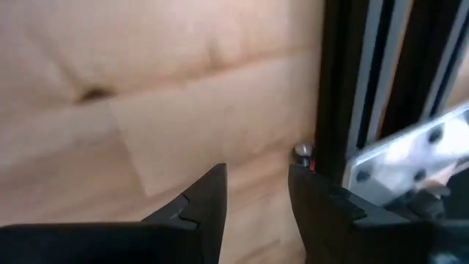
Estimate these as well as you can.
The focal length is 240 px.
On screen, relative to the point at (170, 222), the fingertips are higher.
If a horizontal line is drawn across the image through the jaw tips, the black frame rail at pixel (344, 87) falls above it.
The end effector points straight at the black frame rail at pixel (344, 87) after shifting 3 cm to the right and 4 cm up.
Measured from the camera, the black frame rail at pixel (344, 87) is 10 cm away.
